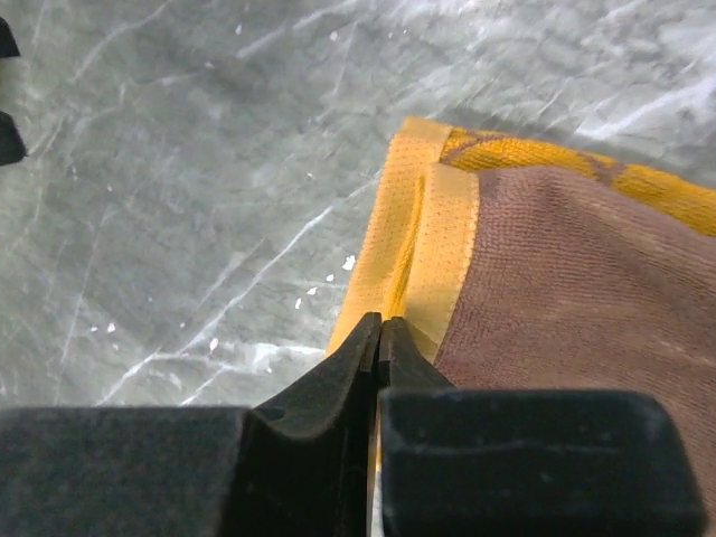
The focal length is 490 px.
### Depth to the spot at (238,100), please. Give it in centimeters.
Depth: 21.3 centimeters.

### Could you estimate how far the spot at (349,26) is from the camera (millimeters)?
Maybe 187 millimeters.

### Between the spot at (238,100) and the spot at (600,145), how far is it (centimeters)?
About 14.8 centimeters apart.

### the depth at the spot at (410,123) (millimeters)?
157 millimeters.

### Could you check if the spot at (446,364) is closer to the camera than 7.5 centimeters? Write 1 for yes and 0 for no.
0

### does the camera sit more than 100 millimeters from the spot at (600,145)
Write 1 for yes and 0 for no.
1

